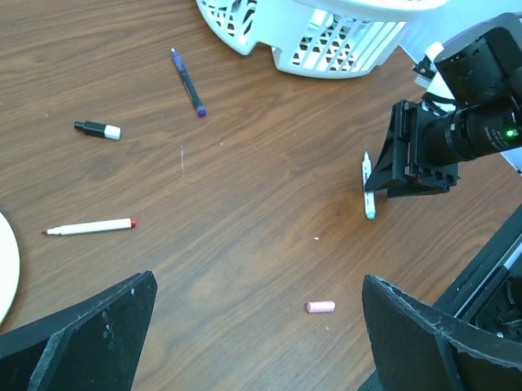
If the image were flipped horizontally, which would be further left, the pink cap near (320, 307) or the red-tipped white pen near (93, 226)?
the pink cap
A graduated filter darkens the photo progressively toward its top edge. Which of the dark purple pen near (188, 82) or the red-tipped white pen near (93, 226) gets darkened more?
the dark purple pen
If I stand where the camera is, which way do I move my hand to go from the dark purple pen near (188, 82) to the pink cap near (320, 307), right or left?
right
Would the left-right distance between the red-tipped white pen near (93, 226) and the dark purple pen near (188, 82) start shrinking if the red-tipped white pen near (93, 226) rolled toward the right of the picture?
yes
